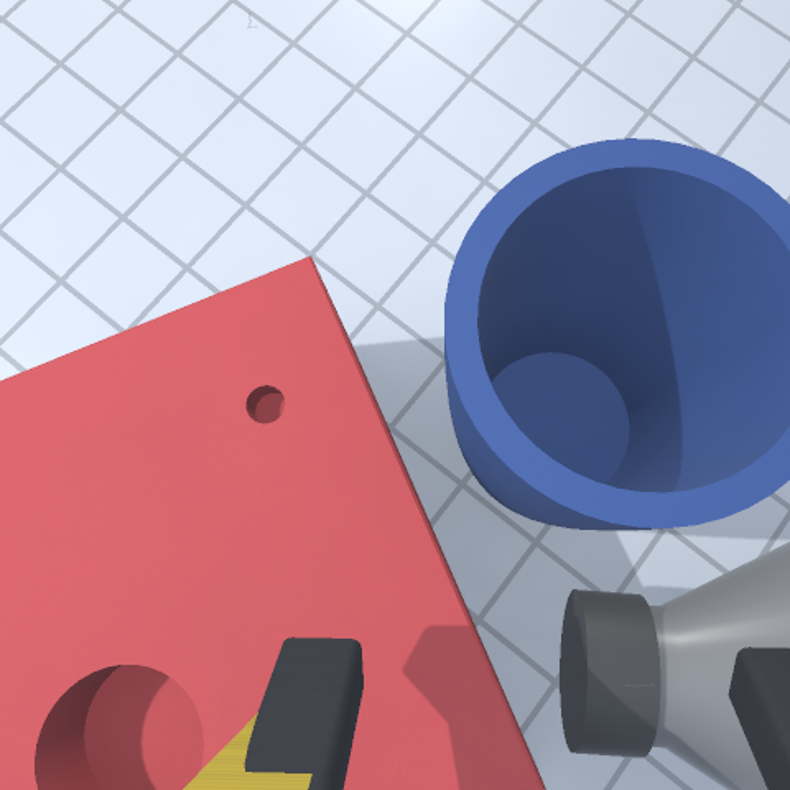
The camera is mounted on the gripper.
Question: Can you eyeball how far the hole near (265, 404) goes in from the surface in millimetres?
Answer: 6 mm.

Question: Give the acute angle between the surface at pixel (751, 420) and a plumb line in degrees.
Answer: 1°.

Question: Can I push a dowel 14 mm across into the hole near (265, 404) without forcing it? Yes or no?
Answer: No.

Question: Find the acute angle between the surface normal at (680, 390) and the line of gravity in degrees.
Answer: 87°.

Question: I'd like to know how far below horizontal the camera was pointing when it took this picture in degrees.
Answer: 77°.

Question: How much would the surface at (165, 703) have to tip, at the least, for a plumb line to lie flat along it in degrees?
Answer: 90°.

